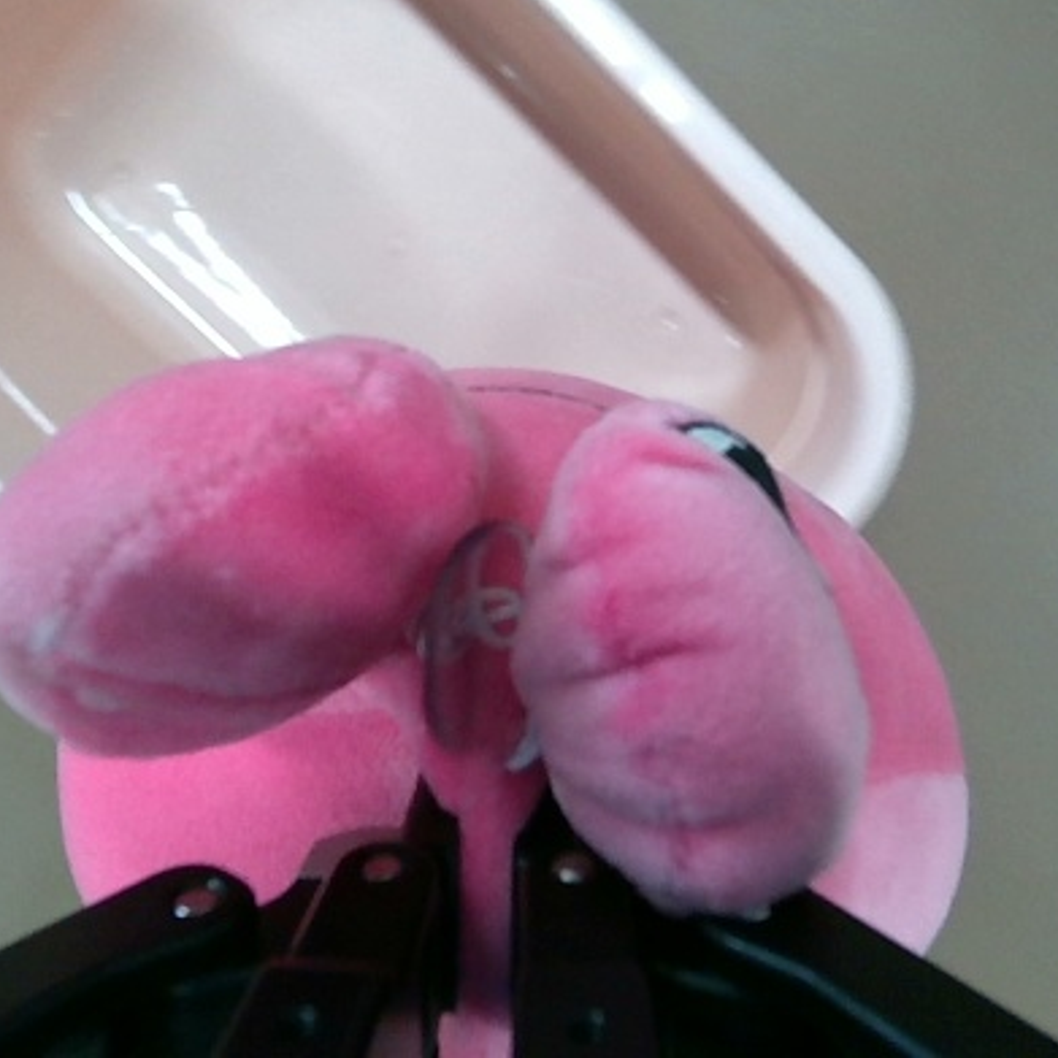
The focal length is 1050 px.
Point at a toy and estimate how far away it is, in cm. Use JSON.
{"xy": [307, 577], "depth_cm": 10.8}
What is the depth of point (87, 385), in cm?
39.3
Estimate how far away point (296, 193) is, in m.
0.43
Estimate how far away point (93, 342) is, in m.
0.41
